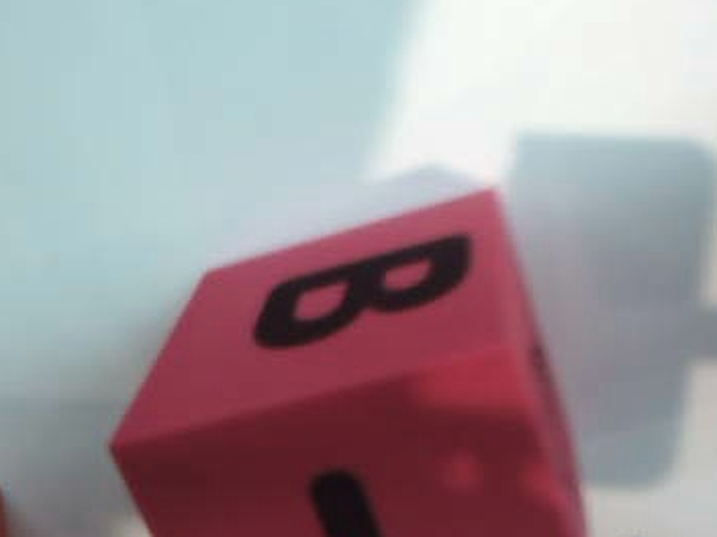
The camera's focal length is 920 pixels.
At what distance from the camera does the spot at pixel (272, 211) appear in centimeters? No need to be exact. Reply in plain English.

It's roughly 16 cm from the lens.

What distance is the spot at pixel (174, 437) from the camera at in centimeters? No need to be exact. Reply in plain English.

Approximately 12 cm.

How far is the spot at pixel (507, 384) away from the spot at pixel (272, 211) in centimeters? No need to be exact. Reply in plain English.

It's about 6 cm.

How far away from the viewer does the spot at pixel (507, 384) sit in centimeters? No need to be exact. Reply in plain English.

Roughly 11 cm.

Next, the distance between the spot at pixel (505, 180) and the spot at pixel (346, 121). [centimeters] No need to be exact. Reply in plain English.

roughly 3 cm

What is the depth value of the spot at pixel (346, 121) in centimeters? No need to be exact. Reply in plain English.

Roughly 15 cm.

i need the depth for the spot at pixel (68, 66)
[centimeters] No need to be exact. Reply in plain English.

15 cm.

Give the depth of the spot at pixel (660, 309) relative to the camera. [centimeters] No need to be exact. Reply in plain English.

The depth is 16 cm.

